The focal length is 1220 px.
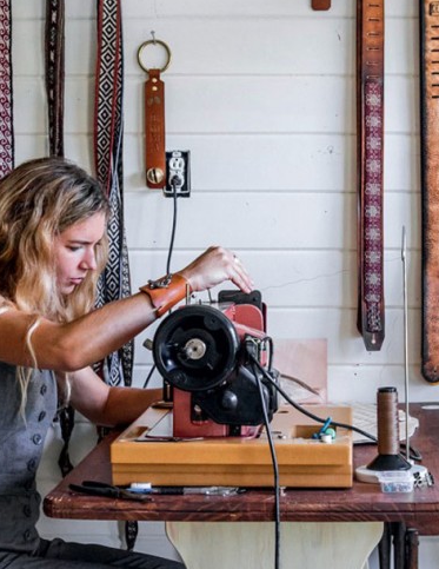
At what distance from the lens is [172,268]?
3.53m

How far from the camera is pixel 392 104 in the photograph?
3.50 metres

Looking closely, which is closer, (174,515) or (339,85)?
(174,515)

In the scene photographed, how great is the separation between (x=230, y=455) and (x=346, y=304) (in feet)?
4.32

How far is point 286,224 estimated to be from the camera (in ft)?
11.5

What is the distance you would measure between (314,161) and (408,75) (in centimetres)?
36

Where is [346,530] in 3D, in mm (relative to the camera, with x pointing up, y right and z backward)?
(-479, 248, -2356)

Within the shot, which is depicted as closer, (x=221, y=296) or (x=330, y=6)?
(x=221, y=296)

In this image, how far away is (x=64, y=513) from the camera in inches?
87.2

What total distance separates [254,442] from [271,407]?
0.36 feet

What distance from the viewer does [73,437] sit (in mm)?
3570

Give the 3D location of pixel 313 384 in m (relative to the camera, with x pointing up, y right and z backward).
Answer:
(-0.28, 0.27, -3.46)

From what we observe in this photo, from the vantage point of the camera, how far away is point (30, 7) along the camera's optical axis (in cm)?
355

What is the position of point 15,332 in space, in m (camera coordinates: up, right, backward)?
(-0.10, -0.42, -2.51)

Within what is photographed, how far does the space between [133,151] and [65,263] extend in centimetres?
84

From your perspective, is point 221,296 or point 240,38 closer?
point 221,296

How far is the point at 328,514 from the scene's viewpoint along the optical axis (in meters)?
2.17

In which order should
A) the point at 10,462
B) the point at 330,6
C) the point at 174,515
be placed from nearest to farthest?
the point at 174,515 < the point at 10,462 < the point at 330,6

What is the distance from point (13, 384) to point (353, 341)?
1.16 m

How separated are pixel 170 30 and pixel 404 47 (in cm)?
66

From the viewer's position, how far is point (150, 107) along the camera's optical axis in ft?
11.5

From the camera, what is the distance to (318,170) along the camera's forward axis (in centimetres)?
351

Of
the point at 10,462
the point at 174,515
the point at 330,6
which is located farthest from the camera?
the point at 330,6
